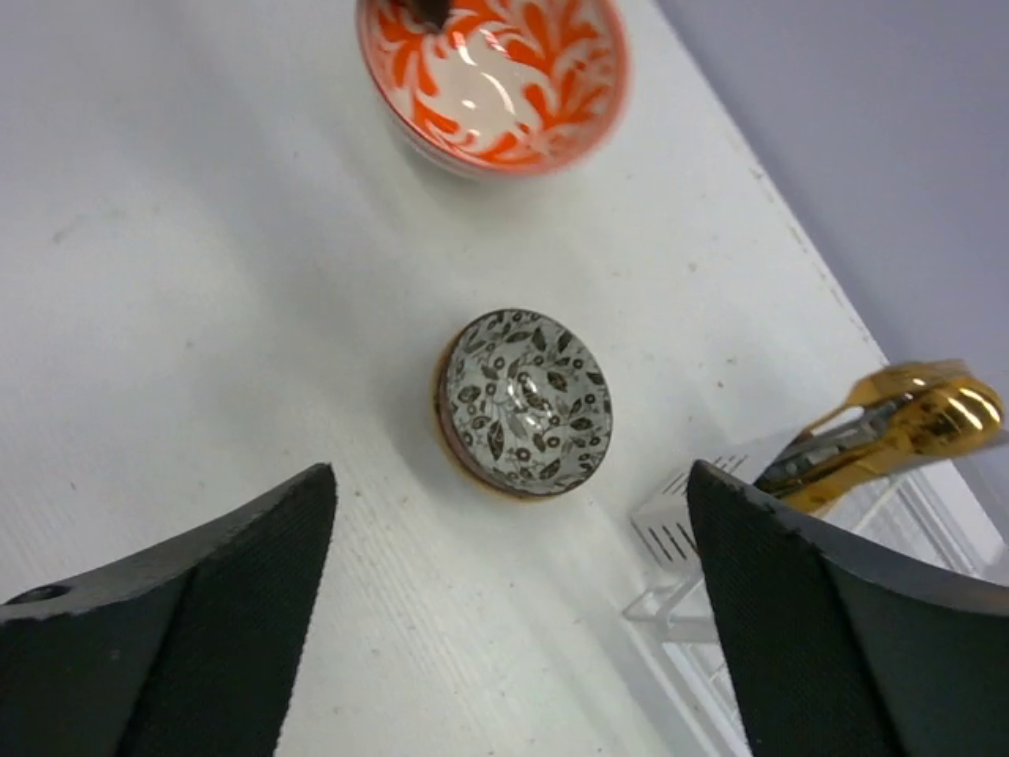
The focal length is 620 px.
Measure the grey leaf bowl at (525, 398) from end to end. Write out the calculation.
Actual size ≈ 11.7 cm
Edges: (479, 317), (565, 490)
Size in the image = sqrt((565 - 479)^2 + (490 - 317)^2) = 193 px
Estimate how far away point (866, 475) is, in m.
0.370
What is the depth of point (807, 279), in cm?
60.6
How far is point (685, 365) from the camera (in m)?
0.516
